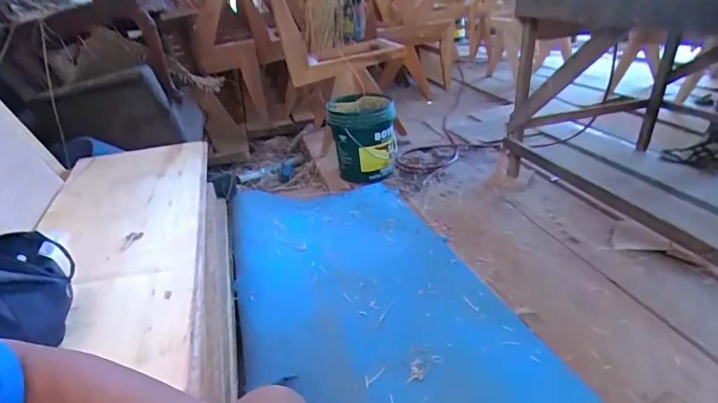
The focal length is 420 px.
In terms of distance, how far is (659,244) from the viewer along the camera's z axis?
1328 mm

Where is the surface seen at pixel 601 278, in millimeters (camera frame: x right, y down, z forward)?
(708, 225, 1241)

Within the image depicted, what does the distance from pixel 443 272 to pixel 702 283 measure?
70.8cm

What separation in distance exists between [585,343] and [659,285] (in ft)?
1.301

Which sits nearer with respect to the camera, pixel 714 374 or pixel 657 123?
pixel 714 374

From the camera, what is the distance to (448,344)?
1037 millimetres

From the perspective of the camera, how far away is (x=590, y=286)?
1217mm

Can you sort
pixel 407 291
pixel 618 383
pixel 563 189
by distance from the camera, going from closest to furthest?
pixel 618 383
pixel 407 291
pixel 563 189

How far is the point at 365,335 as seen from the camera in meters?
1.118

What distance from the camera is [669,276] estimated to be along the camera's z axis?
1239 millimetres

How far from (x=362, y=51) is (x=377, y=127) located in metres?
0.582

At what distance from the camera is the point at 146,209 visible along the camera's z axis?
113.4 centimetres

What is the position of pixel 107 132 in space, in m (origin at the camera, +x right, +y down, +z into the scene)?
(-0.972, -0.267, 1.644)

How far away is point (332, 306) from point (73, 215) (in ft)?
2.441

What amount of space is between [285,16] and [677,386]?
184.3 centimetres

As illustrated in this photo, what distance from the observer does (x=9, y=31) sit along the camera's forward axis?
1.483 meters

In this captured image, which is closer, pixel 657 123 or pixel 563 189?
pixel 563 189

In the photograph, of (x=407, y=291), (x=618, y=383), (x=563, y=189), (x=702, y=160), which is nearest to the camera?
(x=618, y=383)

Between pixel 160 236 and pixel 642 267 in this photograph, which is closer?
pixel 160 236

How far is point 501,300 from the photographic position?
3.910 ft

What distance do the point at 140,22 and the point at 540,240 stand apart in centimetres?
168.1

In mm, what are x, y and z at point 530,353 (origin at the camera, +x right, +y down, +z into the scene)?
(406, 360, 1008)

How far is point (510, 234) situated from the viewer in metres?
1.563
